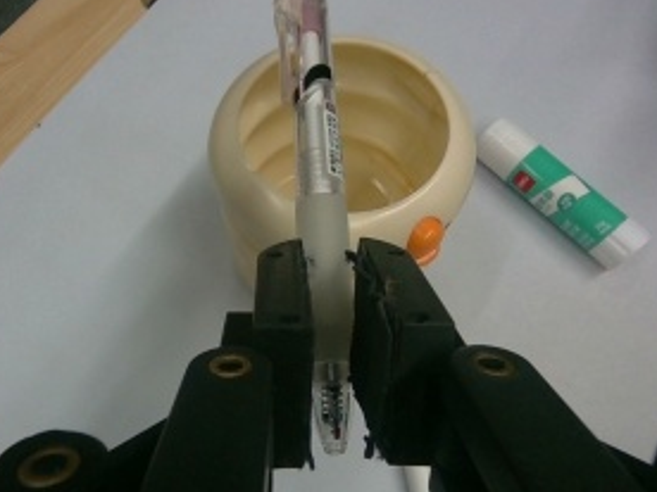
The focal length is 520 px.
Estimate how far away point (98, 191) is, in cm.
29.8
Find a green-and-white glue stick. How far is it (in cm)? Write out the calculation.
Location: (586, 217)
Opposite edges: (484, 134), (632, 254)
Span in the image = sqrt((632 - 484)**2 + (254 - 134)**2) = 191 px
Physical span ~ 9.5 cm
Depth = focal length * physical span / span in the image = 520 * 9.5 / 191 = 25.9 cm
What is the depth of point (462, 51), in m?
0.329
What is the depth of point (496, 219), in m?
0.283
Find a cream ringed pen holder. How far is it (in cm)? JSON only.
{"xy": [401, 112], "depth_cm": 22.9}
